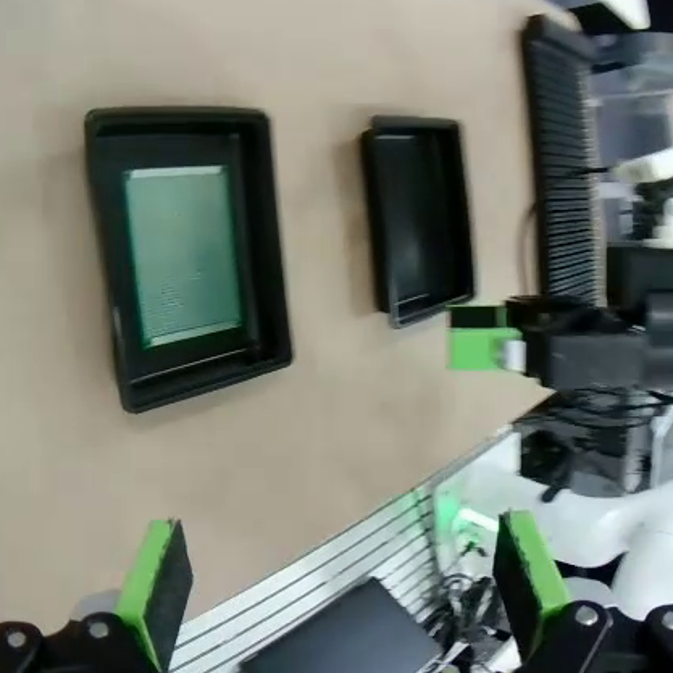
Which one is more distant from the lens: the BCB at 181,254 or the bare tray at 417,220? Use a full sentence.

Between the BCB at 181,254 and the bare tray at 417,220, the more distant from the lens is the bare tray.

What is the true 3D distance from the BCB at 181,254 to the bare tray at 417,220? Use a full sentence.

The distance separating the BCB at 181,254 and the bare tray at 417,220 is roughly 27 centimetres.

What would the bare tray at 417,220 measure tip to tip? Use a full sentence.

The estimate for the length of the bare tray at 417,220 is 20 centimetres.

